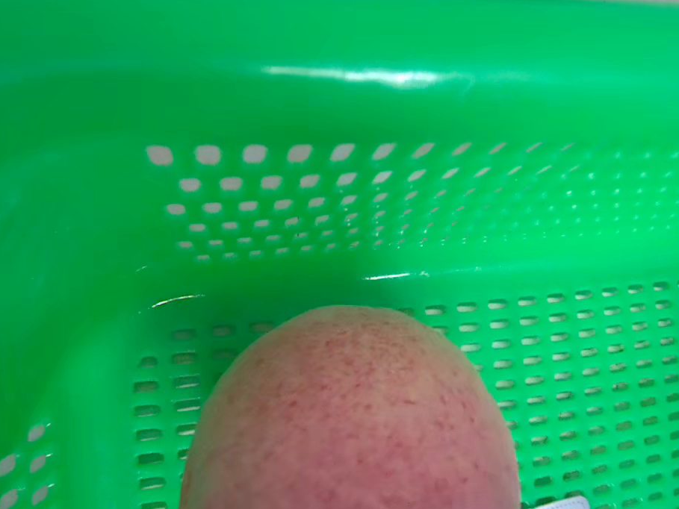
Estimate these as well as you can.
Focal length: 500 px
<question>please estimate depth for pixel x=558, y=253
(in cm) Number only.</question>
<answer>16.6</answer>
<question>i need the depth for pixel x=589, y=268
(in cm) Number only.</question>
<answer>17.6</answer>
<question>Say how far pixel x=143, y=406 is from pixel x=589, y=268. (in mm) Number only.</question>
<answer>152</answer>
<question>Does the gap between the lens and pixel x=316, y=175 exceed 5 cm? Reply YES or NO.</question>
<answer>YES</answer>
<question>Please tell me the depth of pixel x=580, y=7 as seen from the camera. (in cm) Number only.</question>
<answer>7.2</answer>
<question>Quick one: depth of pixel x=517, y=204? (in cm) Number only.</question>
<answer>12.4</answer>
